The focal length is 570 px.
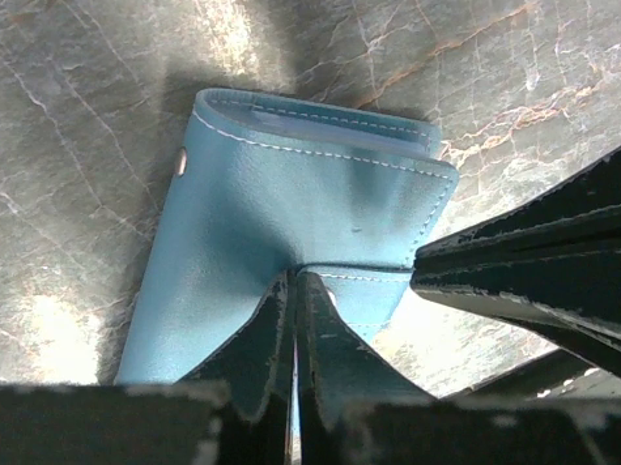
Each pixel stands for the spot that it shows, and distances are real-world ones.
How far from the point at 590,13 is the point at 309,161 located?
9.9 cm

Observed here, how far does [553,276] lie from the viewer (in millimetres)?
99

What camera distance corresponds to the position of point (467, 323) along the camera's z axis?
0.23 m

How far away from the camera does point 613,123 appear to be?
19.5 centimetres

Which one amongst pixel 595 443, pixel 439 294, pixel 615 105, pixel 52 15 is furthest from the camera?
pixel 615 105

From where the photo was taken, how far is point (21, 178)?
122mm

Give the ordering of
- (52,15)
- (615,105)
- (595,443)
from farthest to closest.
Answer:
(615,105)
(52,15)
(595,443)

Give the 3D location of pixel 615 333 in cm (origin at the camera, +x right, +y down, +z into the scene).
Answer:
(4.6, 1.5, 8.6)

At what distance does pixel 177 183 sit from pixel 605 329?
94 millimetres

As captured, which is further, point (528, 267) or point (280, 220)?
point (280, 220)

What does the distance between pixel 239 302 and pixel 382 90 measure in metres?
0.07

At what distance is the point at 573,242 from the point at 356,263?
0.07 m

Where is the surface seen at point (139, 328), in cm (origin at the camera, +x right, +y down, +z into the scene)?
(-4.6, 2.6, 15.3)

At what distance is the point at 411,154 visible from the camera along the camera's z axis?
143 millimetres

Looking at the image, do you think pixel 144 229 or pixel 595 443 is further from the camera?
pixel 144 229

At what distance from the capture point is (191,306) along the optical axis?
0.15 m

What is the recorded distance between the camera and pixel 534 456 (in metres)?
0.03

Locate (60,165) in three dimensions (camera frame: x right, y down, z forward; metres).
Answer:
(-0.055, -0.015, 0.124)

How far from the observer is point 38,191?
0.12 m

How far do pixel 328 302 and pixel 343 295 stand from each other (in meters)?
0.04

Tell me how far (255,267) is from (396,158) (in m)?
0.04

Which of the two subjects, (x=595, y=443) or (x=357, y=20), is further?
(x=357, y=20)

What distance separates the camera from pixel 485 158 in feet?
0.59
